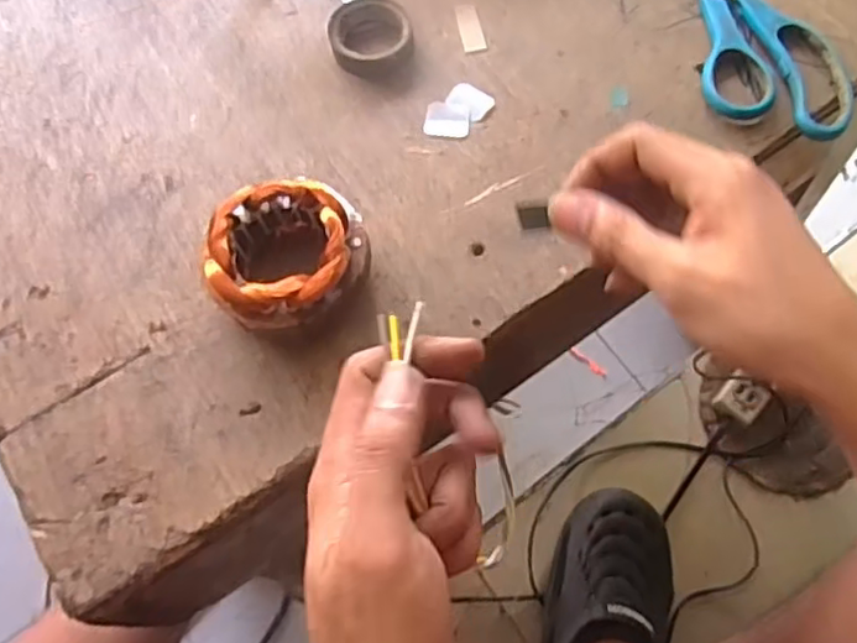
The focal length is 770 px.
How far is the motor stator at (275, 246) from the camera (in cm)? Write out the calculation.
Opposite edges: (201, 256), (370, 256)
Real span ≈ 8.0 cm
Span in the image = 370 - 201 = 169 px
Distance from the camera = focal length · real span / span in the image = 770 · 8.0 / 169 = 36.4 cm
